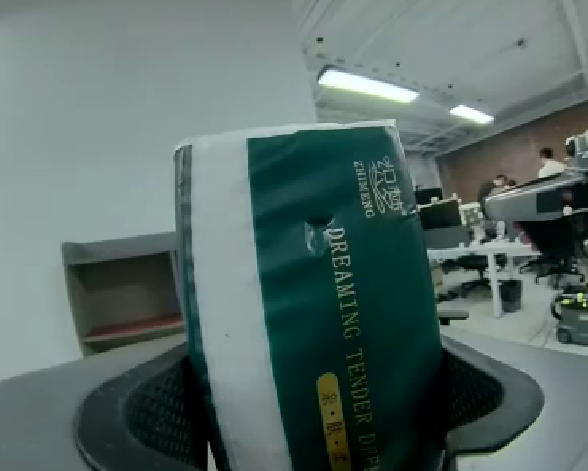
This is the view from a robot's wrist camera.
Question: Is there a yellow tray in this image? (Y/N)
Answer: N.

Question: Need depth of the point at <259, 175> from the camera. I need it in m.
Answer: I'd estimate 0.089 metres.

